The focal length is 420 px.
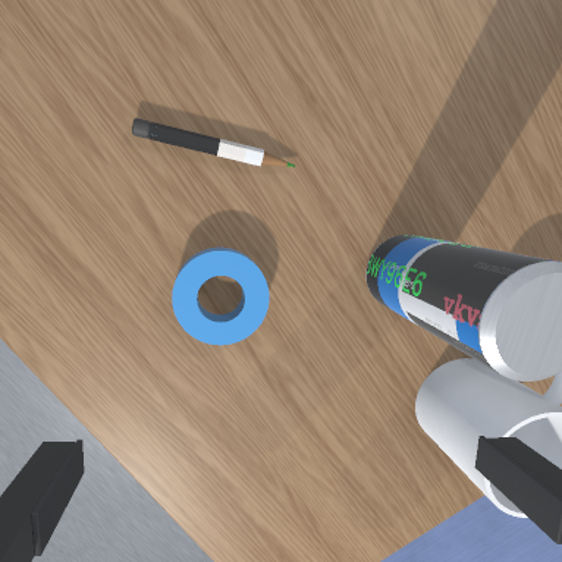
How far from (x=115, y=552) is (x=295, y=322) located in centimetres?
143.8

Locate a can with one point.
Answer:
(489, 303)

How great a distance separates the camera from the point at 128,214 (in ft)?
0.892

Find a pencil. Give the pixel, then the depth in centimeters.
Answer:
(206, 144), 26.4 centimeters

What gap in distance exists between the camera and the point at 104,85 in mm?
255

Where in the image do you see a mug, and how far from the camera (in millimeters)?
(499, 410), 272 millimeters

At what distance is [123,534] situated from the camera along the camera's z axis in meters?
1.295

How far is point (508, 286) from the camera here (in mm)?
182

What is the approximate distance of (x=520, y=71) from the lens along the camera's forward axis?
0.994 feet

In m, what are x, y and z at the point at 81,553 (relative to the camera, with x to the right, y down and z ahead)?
(-0.660, 0.904, 1.280)

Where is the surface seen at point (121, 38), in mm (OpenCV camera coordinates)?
(-97, -146, 252)

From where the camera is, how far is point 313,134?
0.285 m

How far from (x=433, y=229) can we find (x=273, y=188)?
118 millimetres

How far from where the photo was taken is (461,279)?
0.206 meters

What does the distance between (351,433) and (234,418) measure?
0.311ft

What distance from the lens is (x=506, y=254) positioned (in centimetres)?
20.6
